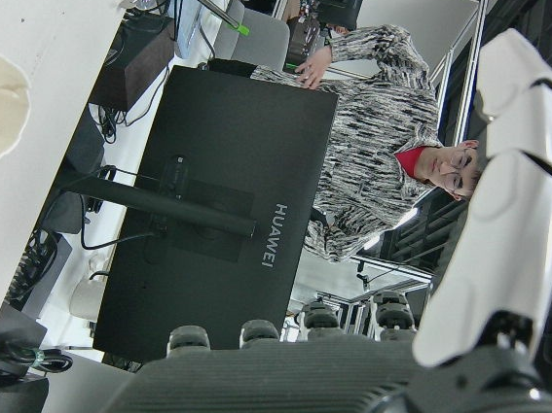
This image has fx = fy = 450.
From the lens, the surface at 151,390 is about 0.099 meters away.
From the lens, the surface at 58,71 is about 0.540 meters away.
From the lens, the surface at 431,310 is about 0.089 meters away.
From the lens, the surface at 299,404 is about 0.090 meters away.
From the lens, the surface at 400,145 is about 1.445 meters away.
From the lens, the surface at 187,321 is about 0.755 meters away.
